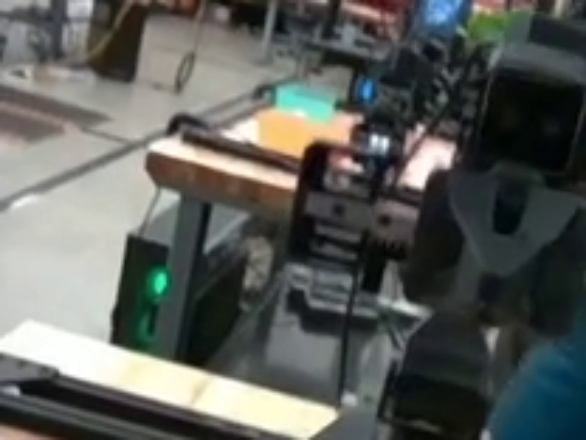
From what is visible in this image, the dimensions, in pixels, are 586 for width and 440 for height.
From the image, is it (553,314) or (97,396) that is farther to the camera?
(97,396)

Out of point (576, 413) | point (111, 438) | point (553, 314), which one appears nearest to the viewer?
point (553, 314)

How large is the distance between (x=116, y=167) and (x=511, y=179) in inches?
172.79

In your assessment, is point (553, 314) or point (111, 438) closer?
point (553, 314)

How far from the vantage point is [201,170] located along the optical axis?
5.930 feet

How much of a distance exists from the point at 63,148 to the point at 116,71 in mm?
1241

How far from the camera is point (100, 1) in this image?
5887 millimetres

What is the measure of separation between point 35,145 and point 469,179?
4.540 metres

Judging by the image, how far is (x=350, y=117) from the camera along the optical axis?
2284mm

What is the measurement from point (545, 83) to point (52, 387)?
1.876 ft

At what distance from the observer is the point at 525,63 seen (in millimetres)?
400

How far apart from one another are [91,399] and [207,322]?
5.140 feet

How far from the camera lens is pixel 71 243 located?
11.972ft

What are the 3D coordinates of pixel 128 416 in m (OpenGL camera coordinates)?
(-0.139, -0.171, -0.811)

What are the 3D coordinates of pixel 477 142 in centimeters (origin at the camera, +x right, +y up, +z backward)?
(8.4, 3.5, -40.9)

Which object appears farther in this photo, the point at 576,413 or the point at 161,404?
the point at 161,404

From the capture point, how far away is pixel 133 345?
233.9cm

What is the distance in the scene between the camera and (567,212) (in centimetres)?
38.0

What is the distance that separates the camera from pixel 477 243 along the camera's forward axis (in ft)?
1.264

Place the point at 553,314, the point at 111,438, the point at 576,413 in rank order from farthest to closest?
the point at 111,438 > the point at 576,413 > the point at 553,314

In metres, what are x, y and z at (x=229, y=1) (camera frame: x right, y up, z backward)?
(-0.347, 1.290, -5.716)

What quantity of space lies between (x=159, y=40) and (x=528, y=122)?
225.95 inches

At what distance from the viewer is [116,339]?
2.372 meters
